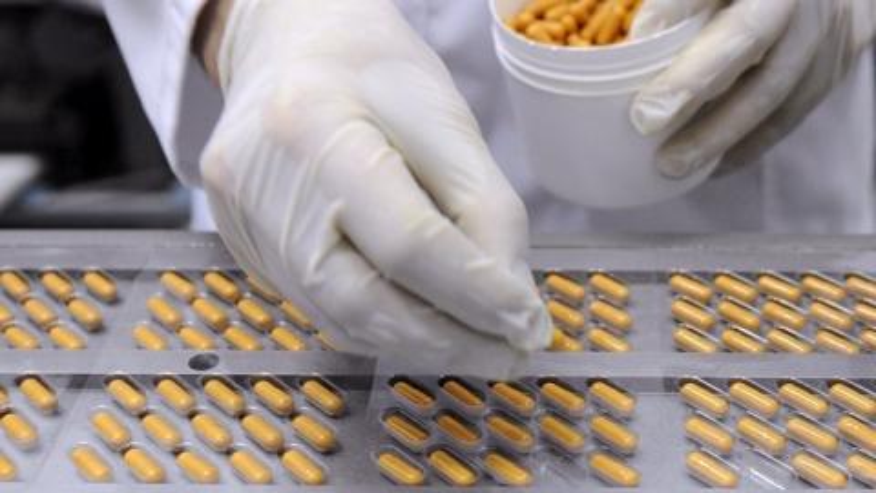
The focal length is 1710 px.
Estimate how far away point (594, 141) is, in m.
0.66
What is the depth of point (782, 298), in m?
0.65
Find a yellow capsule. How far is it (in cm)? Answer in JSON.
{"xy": [614, 470], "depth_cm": 58.0}
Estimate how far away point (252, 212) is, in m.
0.60
